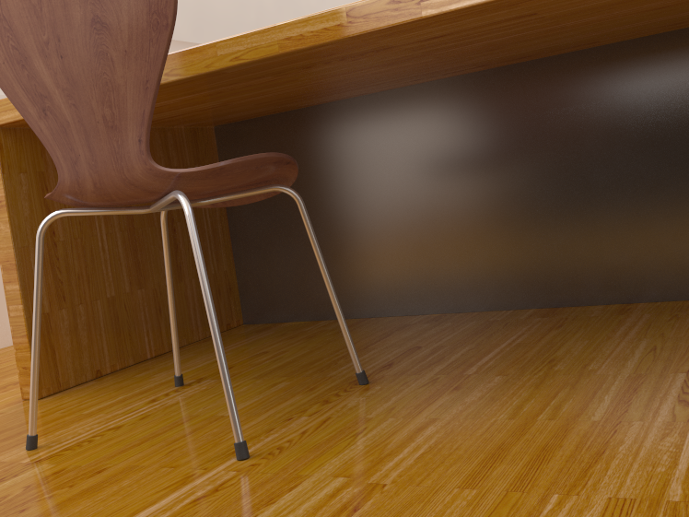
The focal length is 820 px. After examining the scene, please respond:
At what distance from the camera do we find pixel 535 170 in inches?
72.4

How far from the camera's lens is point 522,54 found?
1700mm

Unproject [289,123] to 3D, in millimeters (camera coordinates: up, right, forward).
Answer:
(352, -143, 2122)

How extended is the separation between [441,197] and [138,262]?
29.1 inches

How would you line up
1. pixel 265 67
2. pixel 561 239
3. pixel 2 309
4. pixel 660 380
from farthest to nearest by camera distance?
1. pixel 2 309
2. pixel 561 239
3. pixel 265 67
4. pixel 660 380

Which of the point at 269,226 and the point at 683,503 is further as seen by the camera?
the point at 269,226

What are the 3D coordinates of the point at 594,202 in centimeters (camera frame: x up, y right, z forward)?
(12, 54, 179)

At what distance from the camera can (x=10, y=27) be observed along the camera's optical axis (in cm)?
118

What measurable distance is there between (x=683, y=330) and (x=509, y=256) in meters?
0.50

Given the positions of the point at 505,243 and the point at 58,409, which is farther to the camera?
the point at 505,243

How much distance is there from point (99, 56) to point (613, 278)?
1194 mm

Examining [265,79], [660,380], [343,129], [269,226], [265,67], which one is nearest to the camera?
[660,380]

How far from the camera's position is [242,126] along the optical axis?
219 centimetres

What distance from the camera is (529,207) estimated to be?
6.10 feet

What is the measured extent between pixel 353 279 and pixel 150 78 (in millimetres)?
1082

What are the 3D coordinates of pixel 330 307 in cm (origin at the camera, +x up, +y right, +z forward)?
(-13, -4, 214)

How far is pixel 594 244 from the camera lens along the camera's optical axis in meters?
1.80

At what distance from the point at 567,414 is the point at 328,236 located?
1114 millimetres

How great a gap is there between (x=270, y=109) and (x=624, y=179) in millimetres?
850

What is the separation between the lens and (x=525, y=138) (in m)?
1.84

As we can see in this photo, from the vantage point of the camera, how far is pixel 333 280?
2.13 meters

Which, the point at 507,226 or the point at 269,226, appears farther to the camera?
the point at 269,226

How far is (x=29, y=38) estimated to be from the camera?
116cm
